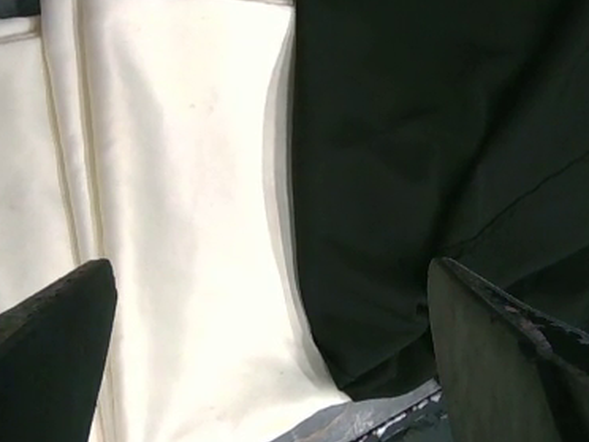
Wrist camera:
Query: If the gripper were to line up with the black fabric at [518, 21], would it shift left or right?
Result: right
Query: Find the distance between the black fabric at [518, 21] and the camera. Roughly is fine.
Result: about 35 centimeters
Query: Is the separation between the cream cloth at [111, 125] and the tool tip below 30 centimeters? (Y/N)
Result: Y
